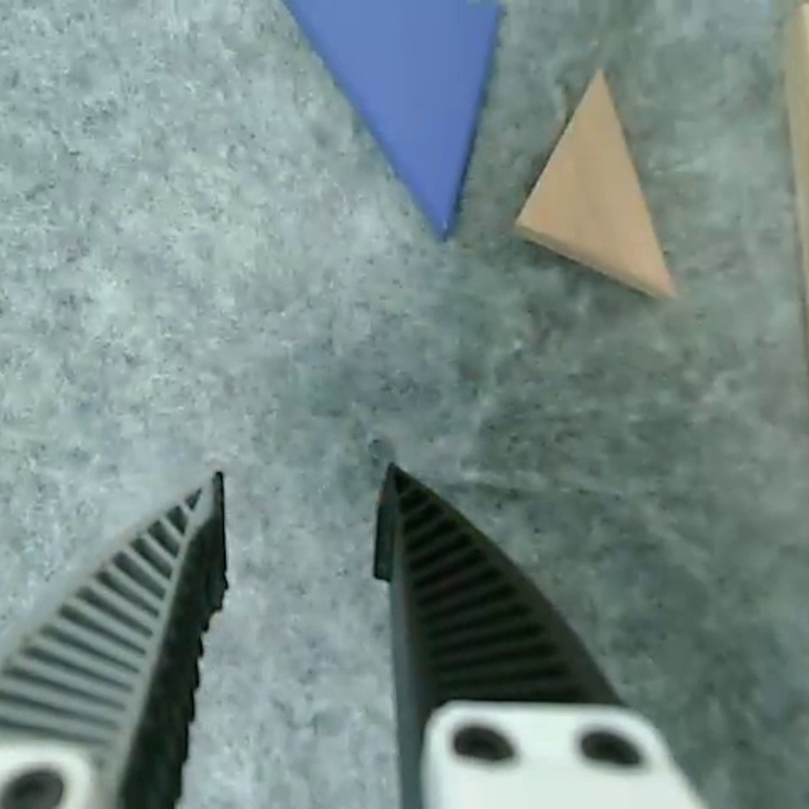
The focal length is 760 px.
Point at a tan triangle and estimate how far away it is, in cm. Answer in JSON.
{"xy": [600, 192], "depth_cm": 14.4}
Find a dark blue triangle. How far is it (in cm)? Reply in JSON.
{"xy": [415, 69], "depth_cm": 14.8}
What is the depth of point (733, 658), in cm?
14.6
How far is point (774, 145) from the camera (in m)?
0.15
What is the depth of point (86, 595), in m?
0.10
